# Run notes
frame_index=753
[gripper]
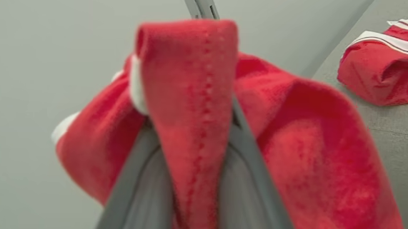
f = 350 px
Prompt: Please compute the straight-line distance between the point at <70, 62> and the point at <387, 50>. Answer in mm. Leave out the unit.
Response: 507

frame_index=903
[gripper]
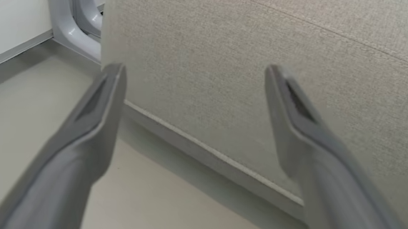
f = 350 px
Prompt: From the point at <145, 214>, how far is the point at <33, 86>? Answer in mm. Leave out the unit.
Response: 347

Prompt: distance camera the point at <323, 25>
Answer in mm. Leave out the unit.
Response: 352

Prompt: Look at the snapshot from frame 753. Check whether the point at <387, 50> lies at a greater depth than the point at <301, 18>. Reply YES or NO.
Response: NO.

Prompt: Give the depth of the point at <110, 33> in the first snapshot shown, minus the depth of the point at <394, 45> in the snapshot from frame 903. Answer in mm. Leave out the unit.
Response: 294

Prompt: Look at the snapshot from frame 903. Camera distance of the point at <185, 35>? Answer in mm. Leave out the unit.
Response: 404

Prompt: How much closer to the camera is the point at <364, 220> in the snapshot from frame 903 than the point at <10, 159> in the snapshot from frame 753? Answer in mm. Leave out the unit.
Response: 484

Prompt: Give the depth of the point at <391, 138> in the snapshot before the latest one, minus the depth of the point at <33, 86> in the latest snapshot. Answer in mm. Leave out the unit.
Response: -137

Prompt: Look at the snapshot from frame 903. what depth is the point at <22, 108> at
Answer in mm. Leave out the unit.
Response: 633

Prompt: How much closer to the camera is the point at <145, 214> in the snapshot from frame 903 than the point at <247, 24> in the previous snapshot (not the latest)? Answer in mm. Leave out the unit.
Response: 356

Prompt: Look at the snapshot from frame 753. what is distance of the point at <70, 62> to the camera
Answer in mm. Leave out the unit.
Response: 589

